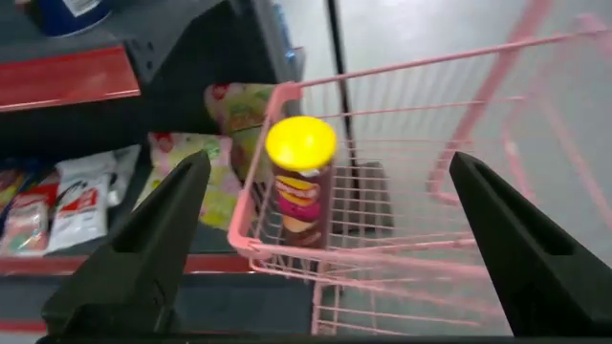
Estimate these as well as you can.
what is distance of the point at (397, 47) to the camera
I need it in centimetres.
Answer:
176.5 cm
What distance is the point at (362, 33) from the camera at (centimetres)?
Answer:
188.9 cm
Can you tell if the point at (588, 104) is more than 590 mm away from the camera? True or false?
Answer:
True
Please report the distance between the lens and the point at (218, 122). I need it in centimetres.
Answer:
63.4 cm
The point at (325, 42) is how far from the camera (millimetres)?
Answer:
1849 mm
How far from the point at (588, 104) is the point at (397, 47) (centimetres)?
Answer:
90.9 cm
